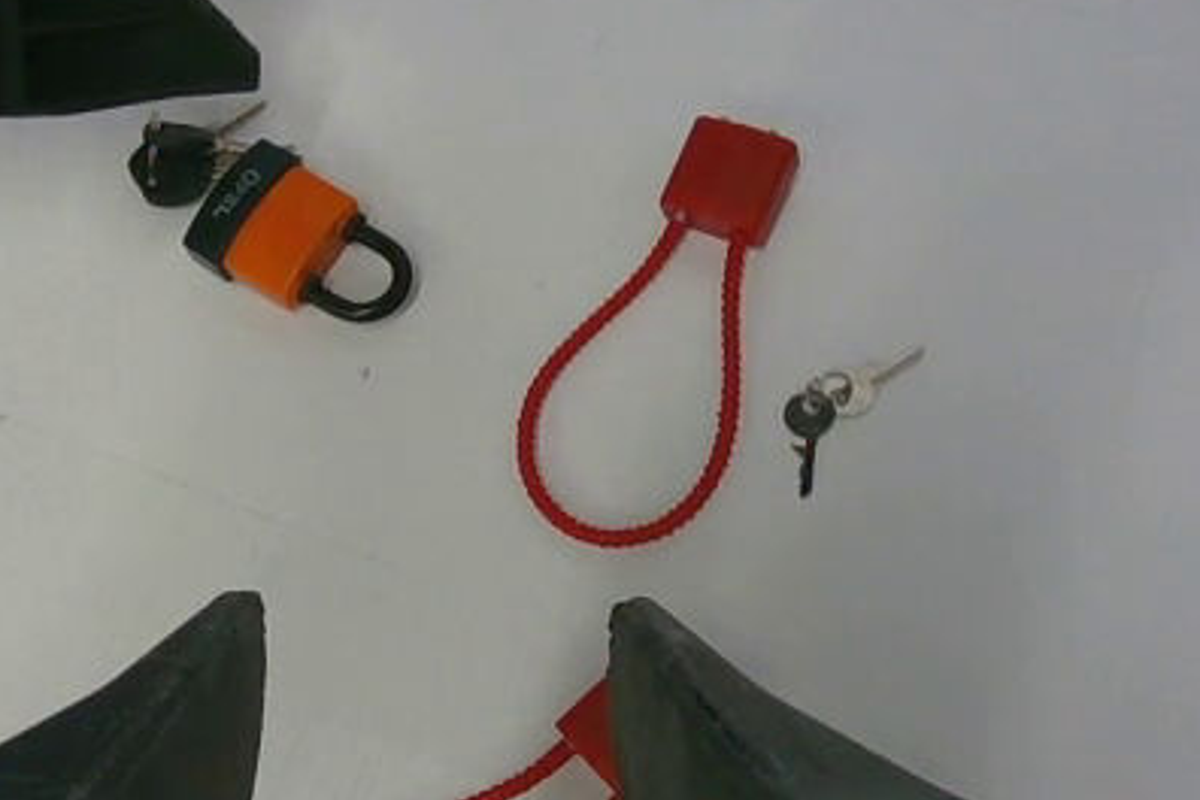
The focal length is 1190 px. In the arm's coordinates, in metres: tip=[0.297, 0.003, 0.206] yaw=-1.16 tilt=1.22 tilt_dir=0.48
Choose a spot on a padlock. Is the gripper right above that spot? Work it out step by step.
Padlock: at (271, 228)
Where the gripper would land: (575, 773)
Offset right in the image ≈ -0.090 m
Offset up in the image ≈ 0.170 m
Image right, in the arm's axes = (cos(yaw), sin(yaw)) = (cos(-1.16), sin(-1.16)) = (0.399, -0.917)
Image up, in the arm's axes = (-sin(yaw), cos(yaw)) = (0.917, 0.399)
Move = offset right × image right + offset up × image up = -0.090 × (0.399, -0.917) + 0.170 × (0.917, 0.399) = (0.120, 0.150) m
New position = tip + move = (0.297, 0.003) + (0.120, 0.150) = (0.417, 0.153) m
Length of the move = √(0.120² + 0.150²) = 0.192 m
Lined up (within 0.02 m)? 0.192 ≥ 0.02, so no
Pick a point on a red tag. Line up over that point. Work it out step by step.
Red tag: at (737, 174)
Where the gripper would land: (575, 773)
Offset right in the image ≈ 0.057 m
Offset up in the image ≈ 0.174 m
Image right, in the arm's axes = (cos(yaw), sin(yaw)) = (cos(-1.16), sin(-1.16)) = (0.399, -0.917)
Image up, in the arm's axes = (-sin(yaw), cos(yaw)) = (0.917, 0.399)
Move = offset right × image right + offset up × image up = 0.057 × (0.399, -0.917) + 0.174 × (0.917, 0.399) = (0.182, 0.017) m
New position = tip + move = (0.297, 0.003) + (0.182, 0.017) = (0.479, 0.020) m
Length of the move = √(0.182² + 0.017²) = 0.183 m
Lined up before moving (within 0.02 m)? 0.183 ≥ 0.02, so no
